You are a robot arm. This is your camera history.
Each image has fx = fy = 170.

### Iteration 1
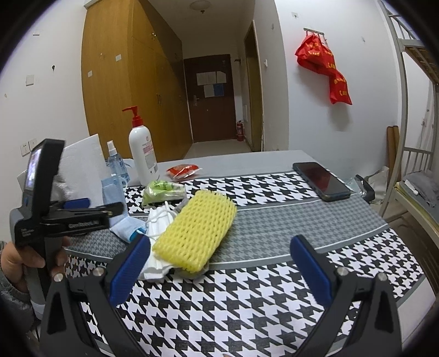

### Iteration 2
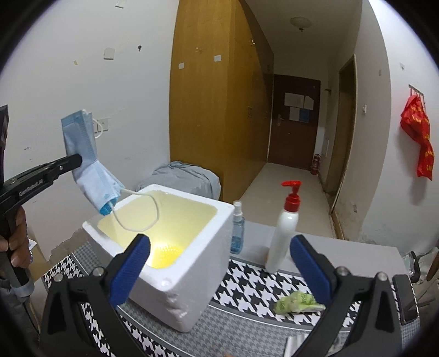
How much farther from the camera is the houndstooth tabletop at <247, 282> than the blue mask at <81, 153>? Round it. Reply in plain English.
Roughly 13 cm.

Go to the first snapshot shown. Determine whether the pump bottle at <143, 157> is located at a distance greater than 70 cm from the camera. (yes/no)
no

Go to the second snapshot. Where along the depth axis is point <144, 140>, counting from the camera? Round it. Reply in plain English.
128 cm from the camera.

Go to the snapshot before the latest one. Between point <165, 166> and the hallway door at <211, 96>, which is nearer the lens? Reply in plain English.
point <165, 166>

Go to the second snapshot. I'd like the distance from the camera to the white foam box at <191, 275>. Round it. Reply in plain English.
Close to 16 cm.

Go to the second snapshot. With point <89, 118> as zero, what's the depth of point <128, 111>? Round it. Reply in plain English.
Just about 89 cm.

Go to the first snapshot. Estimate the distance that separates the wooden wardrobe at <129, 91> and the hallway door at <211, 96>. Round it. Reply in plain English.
My estimate is 264 cm.

